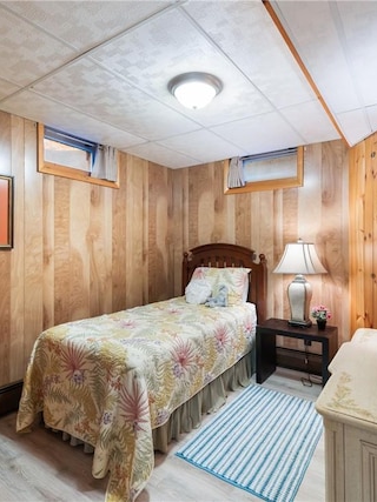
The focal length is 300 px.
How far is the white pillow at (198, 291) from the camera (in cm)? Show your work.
Edge pixels: (185, 291), (211, 291)
Real span ~ 28.4 cm
Span in the image = 211 - 185 = 26 px
Distance from the camera = focal length * real span / span in the image = 300 * 28.4 / 26 = 327.7 cm
